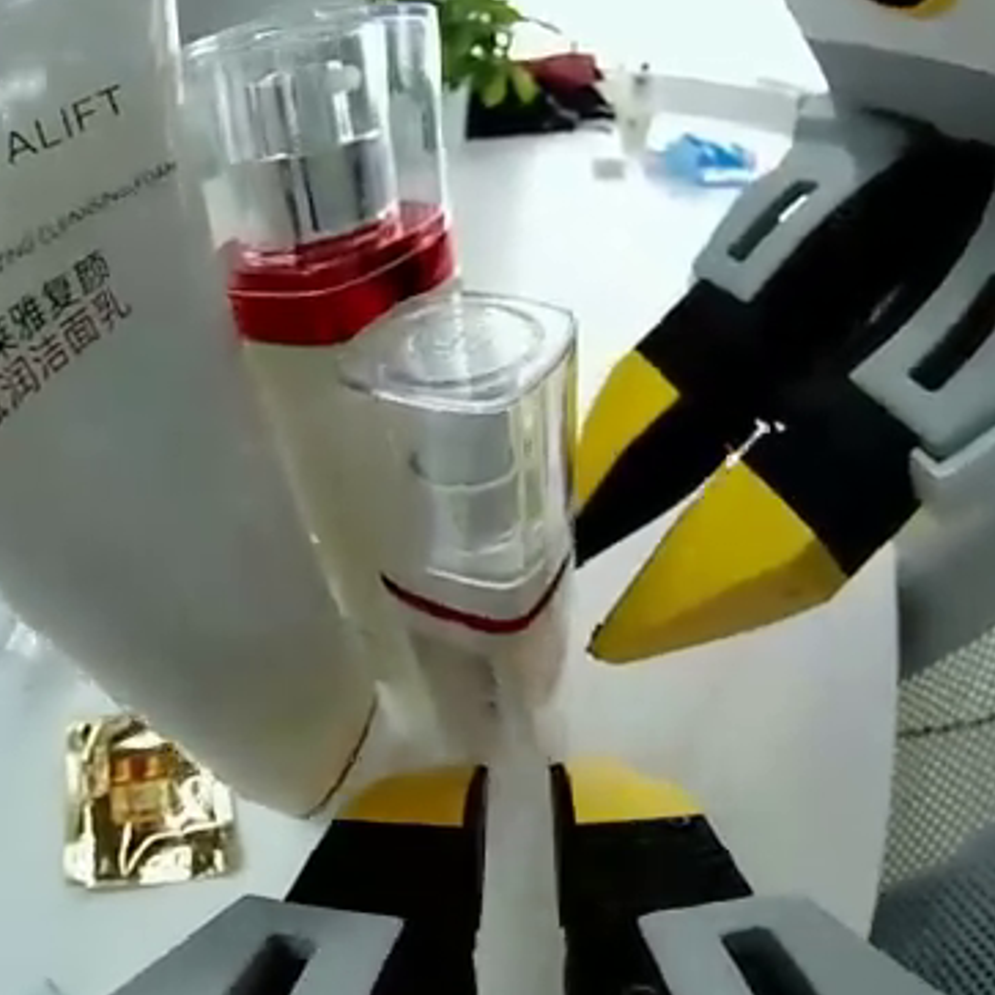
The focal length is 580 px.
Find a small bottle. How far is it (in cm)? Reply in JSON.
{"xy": [461, 374], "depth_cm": 6.8}
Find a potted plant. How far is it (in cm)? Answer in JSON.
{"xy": [475, 17], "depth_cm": 62.4}
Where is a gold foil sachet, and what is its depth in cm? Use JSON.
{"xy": [146, 812], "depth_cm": 13.5}
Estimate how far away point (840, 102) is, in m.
0.089
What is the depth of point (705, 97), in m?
1.524
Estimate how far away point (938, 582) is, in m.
0.174
